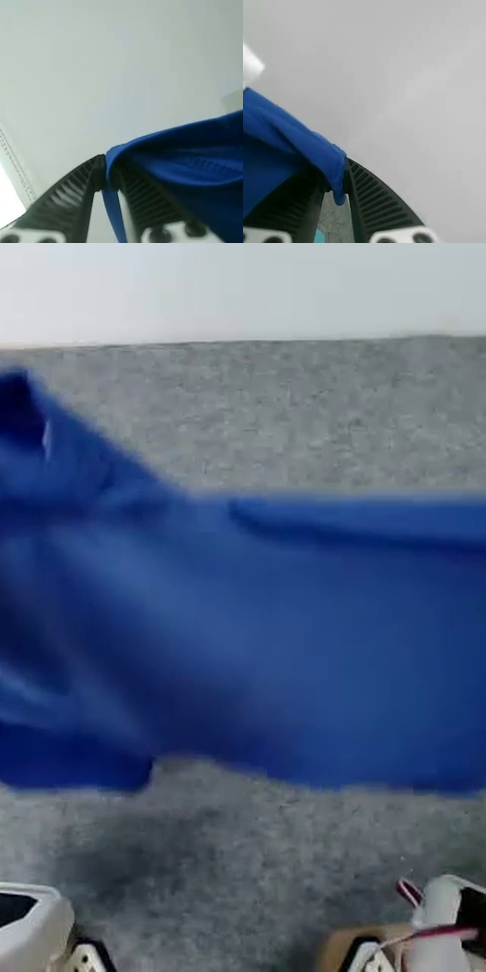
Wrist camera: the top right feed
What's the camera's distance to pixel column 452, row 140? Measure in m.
0.646 m.
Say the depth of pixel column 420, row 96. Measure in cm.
68.5 cm.
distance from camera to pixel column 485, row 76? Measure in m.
0.611 m.
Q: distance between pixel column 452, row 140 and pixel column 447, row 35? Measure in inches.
Roughly 11.0 in.
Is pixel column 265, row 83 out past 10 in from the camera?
Yes.
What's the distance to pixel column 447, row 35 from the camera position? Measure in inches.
Roughly 23.9 in from the viewpoint.
